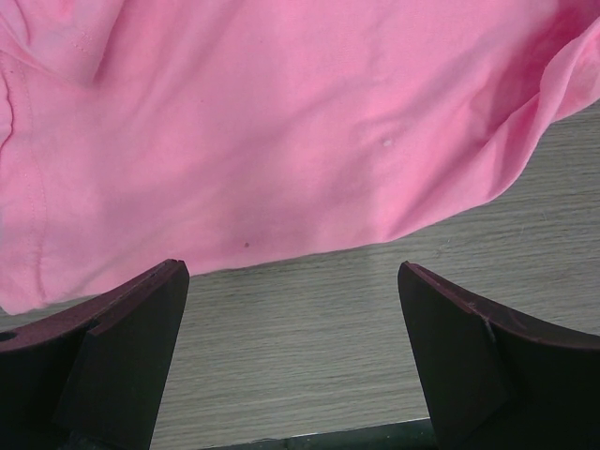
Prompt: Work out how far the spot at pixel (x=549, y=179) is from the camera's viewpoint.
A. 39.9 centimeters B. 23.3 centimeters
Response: B.

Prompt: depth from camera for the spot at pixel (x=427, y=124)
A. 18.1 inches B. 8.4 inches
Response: B.

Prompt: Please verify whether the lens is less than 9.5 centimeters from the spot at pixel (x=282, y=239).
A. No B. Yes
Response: A.

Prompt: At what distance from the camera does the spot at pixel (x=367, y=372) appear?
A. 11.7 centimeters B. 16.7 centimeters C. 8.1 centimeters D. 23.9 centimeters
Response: D.

